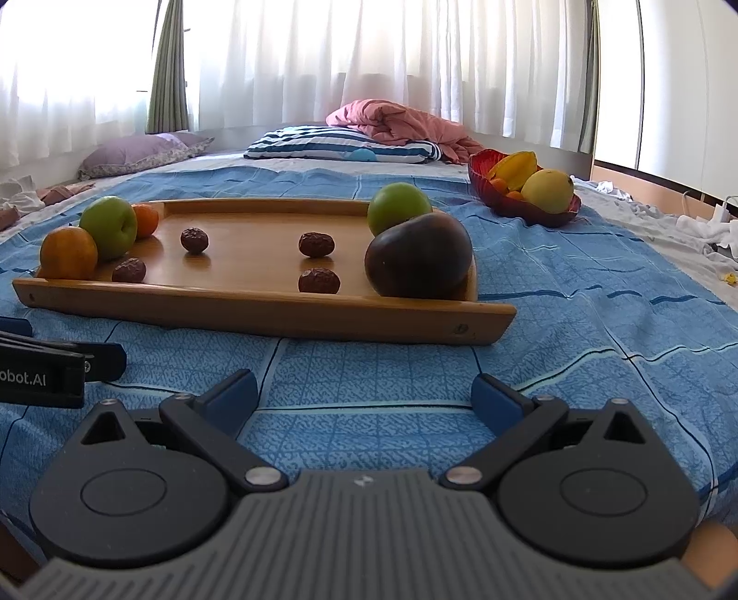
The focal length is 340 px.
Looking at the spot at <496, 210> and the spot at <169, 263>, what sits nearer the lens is the spot at <169, 263>.
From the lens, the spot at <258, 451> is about 0.113 m away.
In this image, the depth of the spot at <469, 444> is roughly 0.112 m.
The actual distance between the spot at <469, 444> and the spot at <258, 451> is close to 0.076 m.
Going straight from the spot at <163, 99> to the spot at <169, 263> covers 1.707 m.
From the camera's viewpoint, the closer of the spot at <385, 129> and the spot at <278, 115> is the spot at <385, 129>.
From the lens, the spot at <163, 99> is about 1.347 m away.
